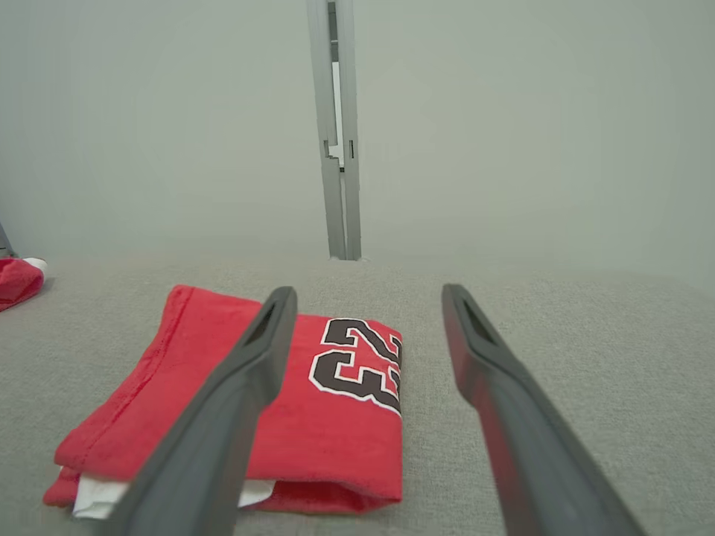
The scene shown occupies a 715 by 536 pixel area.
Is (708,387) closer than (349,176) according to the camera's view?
Yes

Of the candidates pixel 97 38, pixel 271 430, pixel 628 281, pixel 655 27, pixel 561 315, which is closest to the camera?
pixel 271 430

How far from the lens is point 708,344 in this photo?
340mm

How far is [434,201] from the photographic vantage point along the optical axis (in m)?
0.774

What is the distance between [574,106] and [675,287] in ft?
1.220

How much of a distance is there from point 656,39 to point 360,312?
2.228ft

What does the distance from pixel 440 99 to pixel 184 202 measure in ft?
2.063

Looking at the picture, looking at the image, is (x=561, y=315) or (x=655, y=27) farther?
(x=655, y=27)

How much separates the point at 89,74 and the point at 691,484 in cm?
113.5

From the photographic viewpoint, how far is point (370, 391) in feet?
0.815

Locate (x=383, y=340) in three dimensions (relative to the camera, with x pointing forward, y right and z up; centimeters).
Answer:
(30.7, 2.1, -6.0)

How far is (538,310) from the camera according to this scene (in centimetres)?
39.4

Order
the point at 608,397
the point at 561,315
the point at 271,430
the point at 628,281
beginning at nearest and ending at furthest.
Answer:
the point at 271,430 < the point at 608,397 < the point at 561,315 < the point at 628,281

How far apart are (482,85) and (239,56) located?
474 mm

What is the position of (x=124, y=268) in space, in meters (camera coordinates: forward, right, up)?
(0.535, -0.343, -0.001)

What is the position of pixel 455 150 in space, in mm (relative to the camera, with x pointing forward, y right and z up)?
(722, 192, 231)

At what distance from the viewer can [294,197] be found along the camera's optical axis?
0.830m

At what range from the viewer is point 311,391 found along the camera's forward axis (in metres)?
0.242

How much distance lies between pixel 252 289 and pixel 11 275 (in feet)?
0.980

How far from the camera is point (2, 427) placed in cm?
27.8

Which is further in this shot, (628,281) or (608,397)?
(628,281)

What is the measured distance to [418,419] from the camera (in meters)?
0.269

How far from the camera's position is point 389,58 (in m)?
0.675
